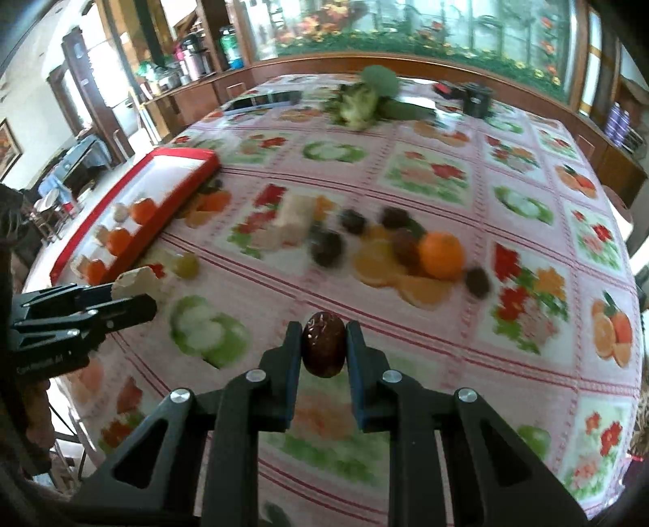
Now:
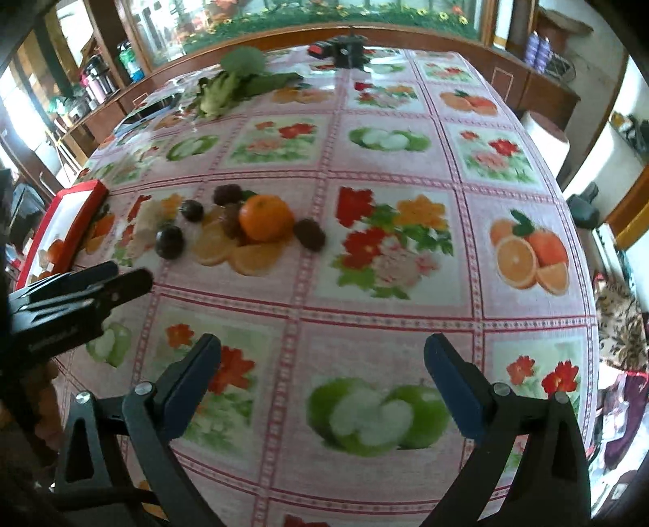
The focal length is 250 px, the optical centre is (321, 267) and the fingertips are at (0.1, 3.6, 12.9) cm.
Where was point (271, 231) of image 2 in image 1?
[447, 270]
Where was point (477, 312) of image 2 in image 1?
[577, 372]
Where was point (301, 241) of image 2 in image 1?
[468, 286]
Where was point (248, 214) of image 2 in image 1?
[434, 249]
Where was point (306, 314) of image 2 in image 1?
[468, 355]
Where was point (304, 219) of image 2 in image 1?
[477, 267]
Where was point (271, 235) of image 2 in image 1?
[445, 274]
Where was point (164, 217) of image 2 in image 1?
[314, 218]
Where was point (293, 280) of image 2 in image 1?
[459, 321]
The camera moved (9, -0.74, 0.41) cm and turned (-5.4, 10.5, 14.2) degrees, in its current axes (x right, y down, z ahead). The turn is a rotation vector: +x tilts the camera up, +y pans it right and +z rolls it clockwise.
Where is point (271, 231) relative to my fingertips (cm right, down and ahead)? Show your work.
Same point in image 1: (447, 270)
Lens distortion: too large to triangulate
Estimated depth ≈ 16.7 cm
Right of the camera = (x - centre x) · depth / focal length = (271 - 321) · 16.7 / 250 = -3.3 cm
Down from the camera = (y - centre y) · depth / focal length = (231 - 267) · 16.7 / 250 = -2.4 cm
Offset = (right, down, depth) - fingertips = (-3.3, -2.4, 16.7) - (0.1, 3.6, 12.9) = (-3.4, -6.0, 3.8) cm
Between the fingers? no
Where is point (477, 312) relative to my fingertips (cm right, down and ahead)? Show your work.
Same point in image 1: (577, 372)
Lens distortion: too large to triangulate
Estimated depth ≈ 13.9 cm
Right of the camera ≈ 10.1 cm
Down from the camera ≈ 2.9 cm
Offset = (right, down, depth) - fingertips = (10.1, 2.9, 13.9) - (0.1, 3.6, 12.9) = (10.0, -0.7, 1.0) cm
Between the fingers? no
